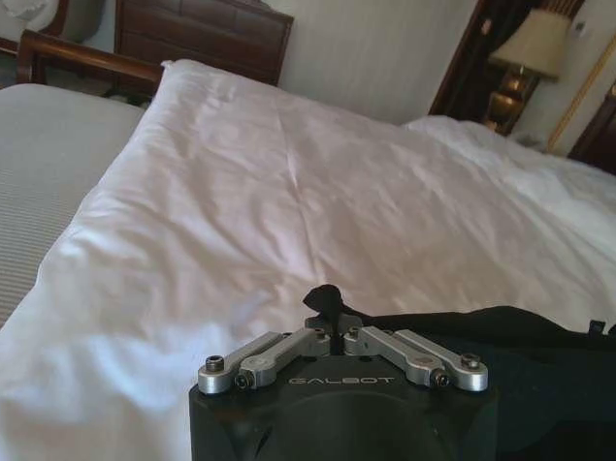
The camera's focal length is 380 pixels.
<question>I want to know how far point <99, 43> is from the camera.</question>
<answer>approximately 9.6 ft</answer>
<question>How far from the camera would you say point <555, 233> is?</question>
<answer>approximately 3.1 ft</answer>
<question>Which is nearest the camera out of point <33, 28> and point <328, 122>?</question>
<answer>point <328, 122></answer>
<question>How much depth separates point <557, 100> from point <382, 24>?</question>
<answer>approximately 3.0 ft</answer>
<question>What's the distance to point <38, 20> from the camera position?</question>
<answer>approximately 7.6 ft</answer>
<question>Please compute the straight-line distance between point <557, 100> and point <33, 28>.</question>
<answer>approximately 10.6 ft</answer>
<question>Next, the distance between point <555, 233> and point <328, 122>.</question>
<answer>approximately 2.3 ft</answer>
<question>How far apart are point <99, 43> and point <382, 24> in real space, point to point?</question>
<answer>approximately 7.5 ft</answer>
